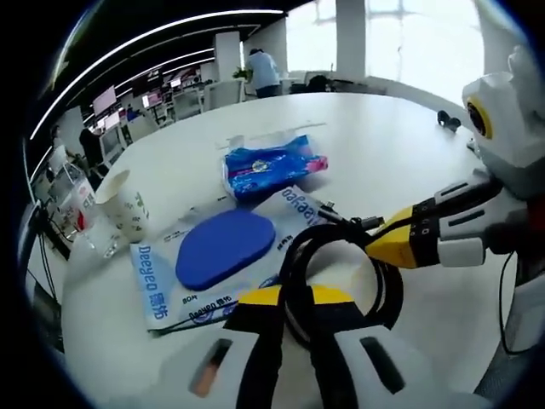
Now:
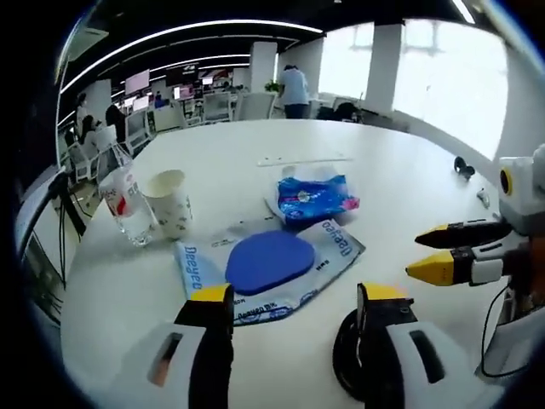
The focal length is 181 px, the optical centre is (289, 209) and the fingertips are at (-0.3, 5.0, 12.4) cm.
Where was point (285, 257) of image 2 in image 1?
[239, 239]
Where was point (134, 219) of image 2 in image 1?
[96, 230]
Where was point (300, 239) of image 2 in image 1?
[256, 215]
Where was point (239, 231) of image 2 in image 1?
[191, 219]
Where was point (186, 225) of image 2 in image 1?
[142, 224]
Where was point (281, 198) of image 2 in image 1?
[231, 172]
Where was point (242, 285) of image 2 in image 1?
[192, 280]
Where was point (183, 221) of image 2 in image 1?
[137, 221]
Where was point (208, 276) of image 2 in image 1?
[161, 274]
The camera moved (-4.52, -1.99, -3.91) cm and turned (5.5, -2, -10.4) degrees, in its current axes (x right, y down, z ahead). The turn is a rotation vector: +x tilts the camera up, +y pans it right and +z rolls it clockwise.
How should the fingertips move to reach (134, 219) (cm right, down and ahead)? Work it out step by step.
Match in image 1: (96, 230)
Lens distortion: too large to triangulate
Depth by eye ≈ 17.7 cm
Right of the camera ≈ -21.0 cm
Down from the camera ≈ 1.3 cm
Offset = (right, down, depth) - fingertips = (-21.0, 1.3, 17.7) - (-0.3, 5.0, 12.4) = (-20.7, -3.7, 5.3) cm
Is that point where the fingertips would close? no
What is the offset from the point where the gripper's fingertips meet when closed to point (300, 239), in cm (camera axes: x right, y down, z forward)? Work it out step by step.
Match in image 1: (256, 215)
Lens distortion: small
With the camera's turn undone = (256, 215) rotated by (-5.5, 2, 10.4) degrees = (260, 227)
Parallax in x = 260 - 300 = -40 px
Pixels from centre = 260 - 289 = -29 px
Depth = (focal length × move right - pixels from centre × move ahead) / parallax = (181 × (-4.52) - (-29) × (-3.91)) / (-40) = (-818.12 - 113.39) / (-40) = -931.51 / (-40) = 23.3 cm
Right of the camera = (x - centre x) × depth / focal length = (300 - 289) × 23.3 / 181 = 1.4 cm
Down from the camera = (y - centre y) × depth / focal length = (239 - 209) × 23.3 / 181 = 3.9 cm
Offset = (right, down, depth) - fingertips = (1.4, 3.9, 23.3) - (-0.3, 5.0, 12.4) = (1.7, -1.1, 10.9) cm
Is that point where the fingertips would close? no
